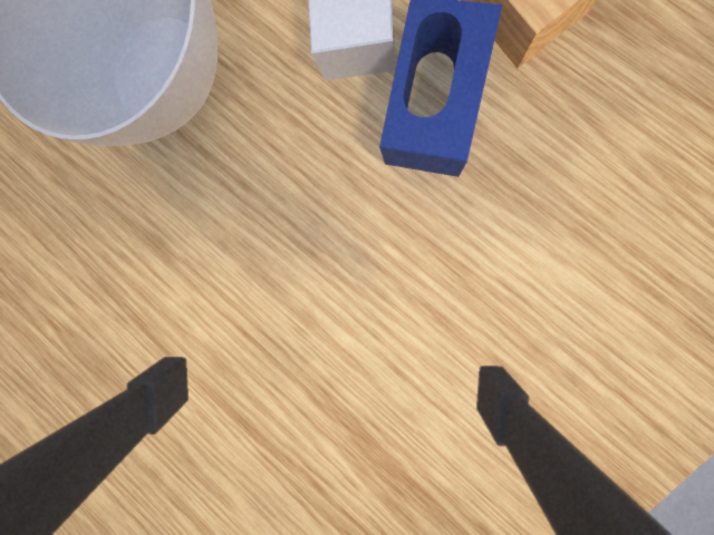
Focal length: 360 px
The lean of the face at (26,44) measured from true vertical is 17 deg.
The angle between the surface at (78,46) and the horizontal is 56 deg.
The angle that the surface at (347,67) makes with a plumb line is 0 deg.
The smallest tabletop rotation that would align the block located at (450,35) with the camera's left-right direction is 78 deg.
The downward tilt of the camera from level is 81 deg.
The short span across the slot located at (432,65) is 0.022 meters.
